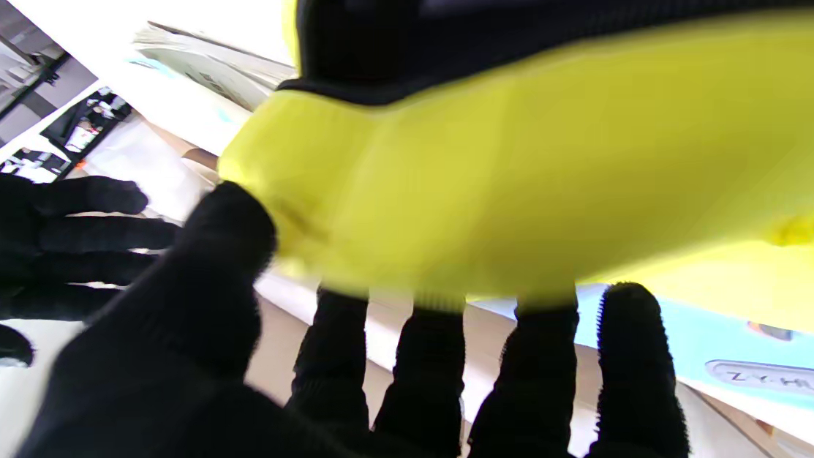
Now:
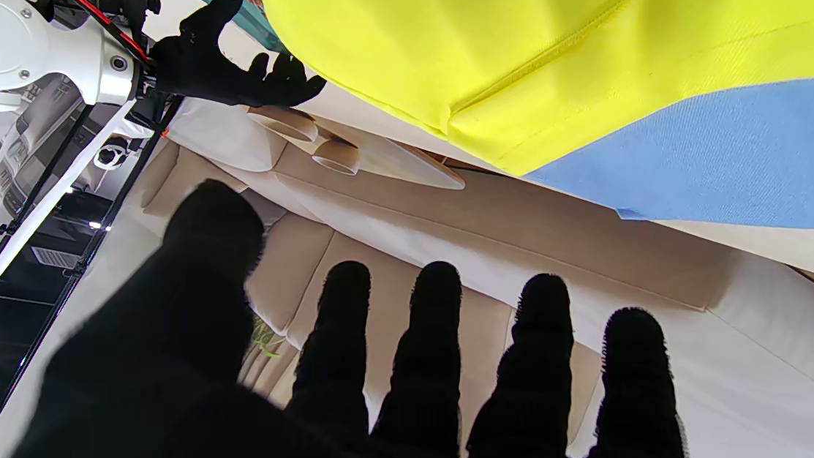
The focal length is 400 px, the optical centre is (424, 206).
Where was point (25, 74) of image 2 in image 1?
out of view
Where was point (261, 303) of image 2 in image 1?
hidden
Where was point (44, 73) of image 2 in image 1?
out of view
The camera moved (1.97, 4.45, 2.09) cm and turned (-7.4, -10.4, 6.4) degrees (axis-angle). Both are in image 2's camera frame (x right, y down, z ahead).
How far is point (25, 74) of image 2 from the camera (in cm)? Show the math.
Match in image 1: out of view, so can't triangulate
Depth by eye ≈ 29.3 cm
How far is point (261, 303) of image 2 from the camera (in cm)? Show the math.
Match in image 1: hidden, so can't triangulate
Depth by eye ≈ 75.8 cm
